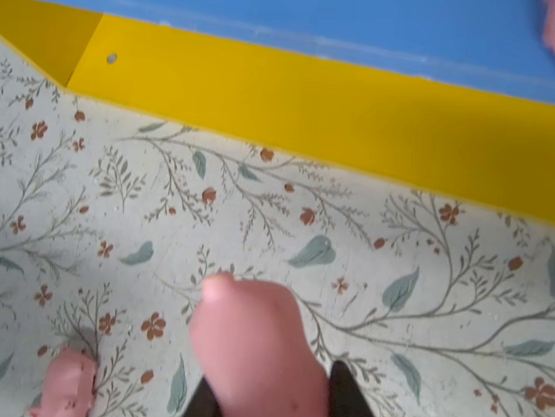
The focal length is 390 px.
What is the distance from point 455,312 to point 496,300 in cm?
2.7

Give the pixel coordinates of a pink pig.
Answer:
[255, 362]

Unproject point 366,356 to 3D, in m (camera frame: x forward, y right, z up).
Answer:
(0.260, 0.056, -0.085)

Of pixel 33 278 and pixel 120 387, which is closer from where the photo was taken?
pixel 120 387

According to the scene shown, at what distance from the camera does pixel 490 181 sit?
26.1 cm

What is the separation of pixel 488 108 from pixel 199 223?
0.731ft

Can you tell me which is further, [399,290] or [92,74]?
[92,74]

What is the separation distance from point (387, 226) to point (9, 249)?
29.3 cm

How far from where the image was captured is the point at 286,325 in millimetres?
84

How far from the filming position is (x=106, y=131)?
1.093 feet

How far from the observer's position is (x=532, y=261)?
0.255 m

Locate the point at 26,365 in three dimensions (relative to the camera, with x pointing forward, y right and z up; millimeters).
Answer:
(297, -178, -102)

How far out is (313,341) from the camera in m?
0.267

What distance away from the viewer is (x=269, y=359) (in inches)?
3.16

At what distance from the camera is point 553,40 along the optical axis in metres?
0.129

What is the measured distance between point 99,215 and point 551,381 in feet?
1.051

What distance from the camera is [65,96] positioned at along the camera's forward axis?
0.349 m
